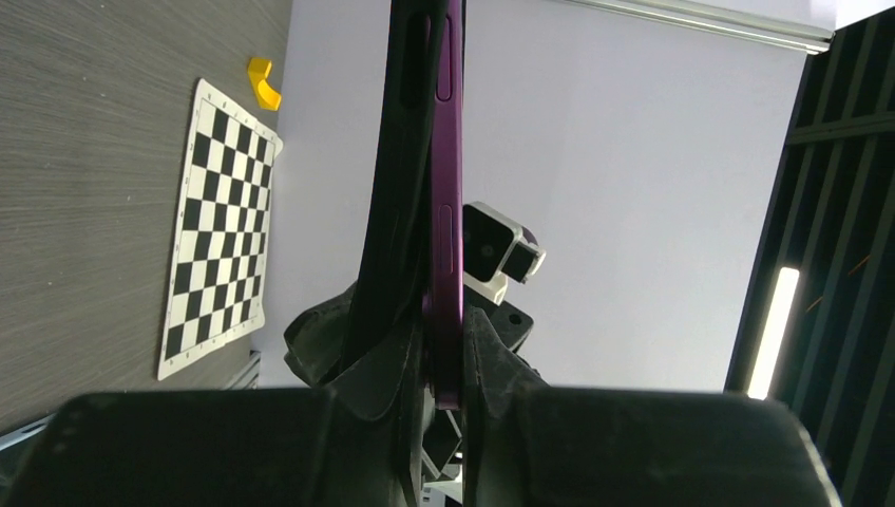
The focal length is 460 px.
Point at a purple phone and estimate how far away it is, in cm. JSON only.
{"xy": [445, 247], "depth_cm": 11.7}
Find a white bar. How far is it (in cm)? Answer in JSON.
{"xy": [787, 279], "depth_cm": 218.8}
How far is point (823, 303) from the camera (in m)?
1.99
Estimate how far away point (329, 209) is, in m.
0.82
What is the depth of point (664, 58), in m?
0.82
